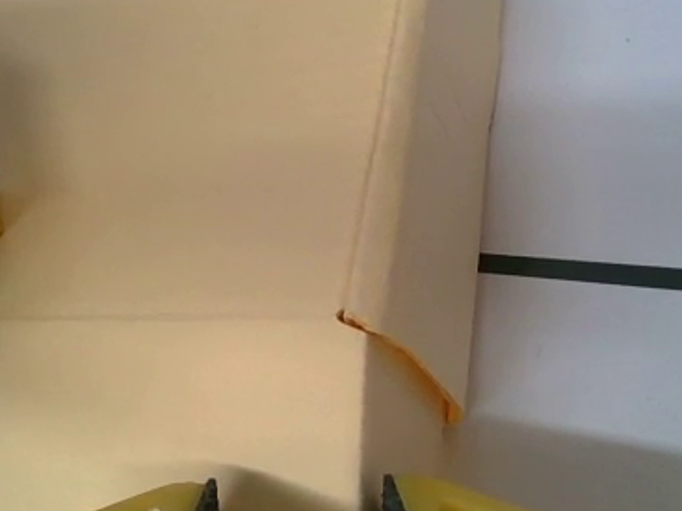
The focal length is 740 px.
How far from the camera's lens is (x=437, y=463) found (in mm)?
117

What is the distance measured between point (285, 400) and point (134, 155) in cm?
5.8

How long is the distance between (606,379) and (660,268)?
0.02 metres

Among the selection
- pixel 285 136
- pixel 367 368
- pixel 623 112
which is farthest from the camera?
pixel 623 112

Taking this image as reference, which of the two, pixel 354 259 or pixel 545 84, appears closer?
pixel 354 259

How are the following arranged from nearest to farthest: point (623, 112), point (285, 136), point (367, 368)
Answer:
point (367, 368) → point (285, 136) → point (623, 112)

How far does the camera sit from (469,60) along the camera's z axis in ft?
0.46

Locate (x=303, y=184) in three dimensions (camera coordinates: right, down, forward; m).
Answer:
(-0.006, -0.011, 0.112)

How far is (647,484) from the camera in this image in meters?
0.11

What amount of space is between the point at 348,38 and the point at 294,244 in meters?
0.04

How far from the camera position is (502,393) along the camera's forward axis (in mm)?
124

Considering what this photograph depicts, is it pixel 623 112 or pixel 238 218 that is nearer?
pixel 238 218

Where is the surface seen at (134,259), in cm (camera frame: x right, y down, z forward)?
(-3.4, 0.1, 11.9)

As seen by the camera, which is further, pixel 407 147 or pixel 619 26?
pixel 619 26

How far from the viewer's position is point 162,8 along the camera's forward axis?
146mm

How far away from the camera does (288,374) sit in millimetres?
98

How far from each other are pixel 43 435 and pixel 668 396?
0.312ft

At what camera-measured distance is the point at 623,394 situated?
4.60 inches

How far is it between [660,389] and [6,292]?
0.11 m

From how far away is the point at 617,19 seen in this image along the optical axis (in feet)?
0.50

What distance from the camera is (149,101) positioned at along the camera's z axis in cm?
13.5

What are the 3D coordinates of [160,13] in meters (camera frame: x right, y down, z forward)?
(-0.036, -0.049, 0.145)

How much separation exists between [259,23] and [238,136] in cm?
2.4
